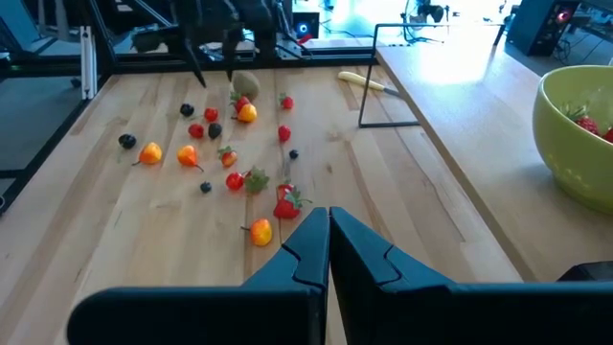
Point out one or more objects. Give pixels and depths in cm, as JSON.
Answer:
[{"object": "kiwi-like fruit", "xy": [246, 82], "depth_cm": 60.9}]

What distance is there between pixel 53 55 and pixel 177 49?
0.522 meters

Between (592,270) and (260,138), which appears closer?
(592,270)

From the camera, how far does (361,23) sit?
104.04 inches

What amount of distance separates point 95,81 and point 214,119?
30.1 centimetres

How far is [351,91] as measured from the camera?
66.5cm

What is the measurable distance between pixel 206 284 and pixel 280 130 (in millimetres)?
280

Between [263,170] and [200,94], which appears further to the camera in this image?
[200,94]

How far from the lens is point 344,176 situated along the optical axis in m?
0.469

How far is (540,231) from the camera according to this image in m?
0.218

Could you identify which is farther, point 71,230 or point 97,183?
point 97,183

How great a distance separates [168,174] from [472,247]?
1.409 ft

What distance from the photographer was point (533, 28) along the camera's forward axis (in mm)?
2680

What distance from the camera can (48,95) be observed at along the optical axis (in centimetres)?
64.5

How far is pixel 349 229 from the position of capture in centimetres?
8.7

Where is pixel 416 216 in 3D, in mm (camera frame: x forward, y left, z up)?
(416, -152, -59)

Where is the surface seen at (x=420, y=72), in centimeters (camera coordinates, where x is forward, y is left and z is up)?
(40.9, -15.6, 13.2)

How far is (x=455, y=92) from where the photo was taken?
36.9 cm
